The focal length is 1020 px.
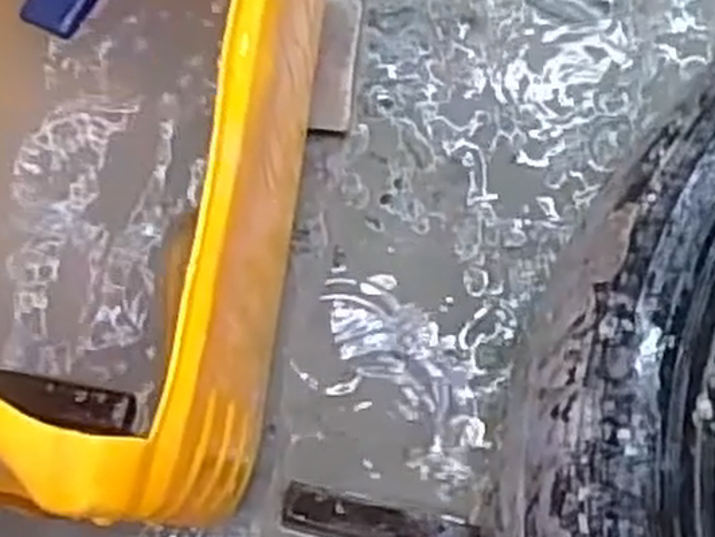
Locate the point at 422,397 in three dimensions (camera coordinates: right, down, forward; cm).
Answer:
(4.1, 8.0, 63.3)

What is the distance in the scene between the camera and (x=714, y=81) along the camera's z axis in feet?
1.45

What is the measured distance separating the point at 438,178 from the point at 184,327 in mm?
294

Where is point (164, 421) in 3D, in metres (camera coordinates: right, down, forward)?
(-0.075, 0.060, 0.405)

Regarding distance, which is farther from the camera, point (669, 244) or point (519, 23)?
point (519, 23)

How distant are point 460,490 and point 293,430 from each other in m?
0.11

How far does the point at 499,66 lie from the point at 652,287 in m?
0.32

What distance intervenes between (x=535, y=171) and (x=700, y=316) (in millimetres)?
279

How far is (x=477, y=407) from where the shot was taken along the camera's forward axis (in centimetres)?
62.8

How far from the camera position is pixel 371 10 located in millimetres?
698

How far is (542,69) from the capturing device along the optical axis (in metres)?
0.69

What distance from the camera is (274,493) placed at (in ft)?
2.04

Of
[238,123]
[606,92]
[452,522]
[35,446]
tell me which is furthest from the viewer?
[606,92]

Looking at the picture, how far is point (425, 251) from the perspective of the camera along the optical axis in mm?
655

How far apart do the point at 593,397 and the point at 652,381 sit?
2.5 centimetres

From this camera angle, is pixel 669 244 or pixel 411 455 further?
pixel 411 455

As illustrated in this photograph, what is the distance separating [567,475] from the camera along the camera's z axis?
40.3 cm

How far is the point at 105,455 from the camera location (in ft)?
1.28

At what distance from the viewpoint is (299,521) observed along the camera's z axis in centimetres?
61.6

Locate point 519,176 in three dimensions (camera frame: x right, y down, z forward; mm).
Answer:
(108, -61, 668)

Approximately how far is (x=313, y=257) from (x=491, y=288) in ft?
0.38

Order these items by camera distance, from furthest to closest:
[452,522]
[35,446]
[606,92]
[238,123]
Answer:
[606,92] → [452,522] → [238,123] → [35,446]

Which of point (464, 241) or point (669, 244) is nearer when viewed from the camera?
point (669, 244)
